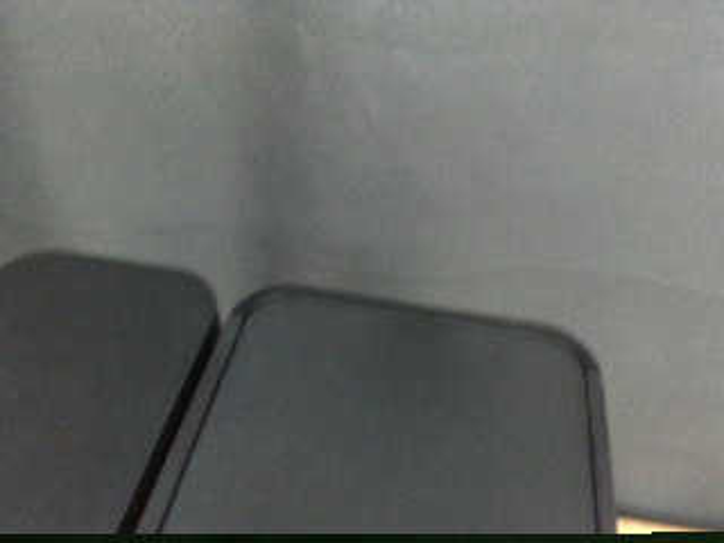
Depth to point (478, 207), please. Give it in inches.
Estimated at 14.6 in.
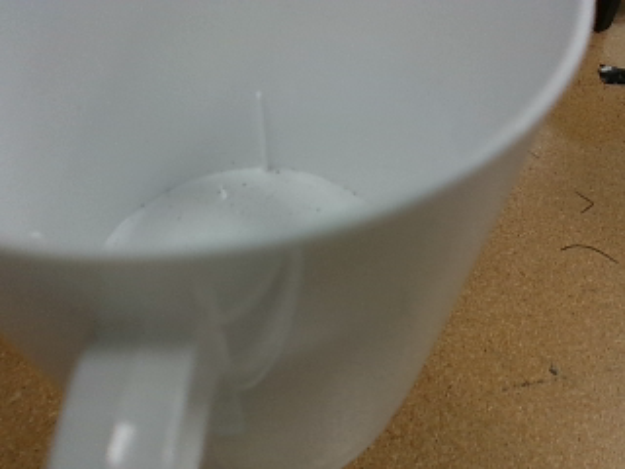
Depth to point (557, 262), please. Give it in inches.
Estimated at 17.4 in.
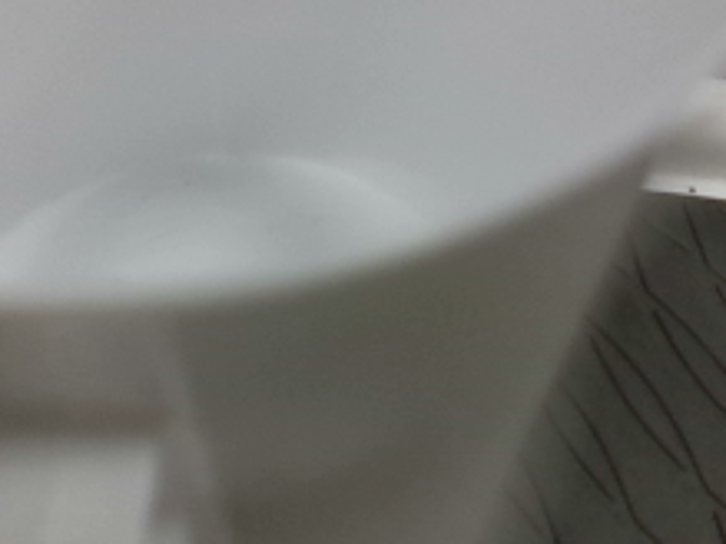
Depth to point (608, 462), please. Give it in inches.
Estimated at 4.8 in.
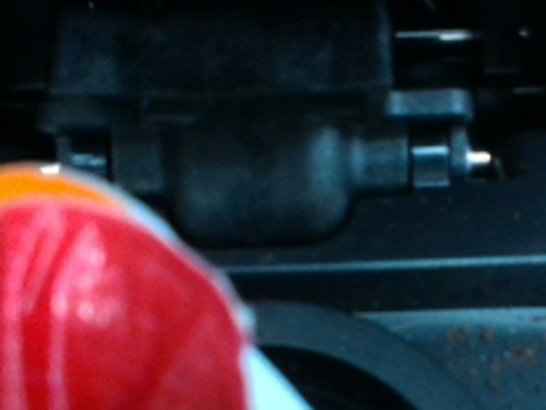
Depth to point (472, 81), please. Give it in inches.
Estimated at 4.6 in.
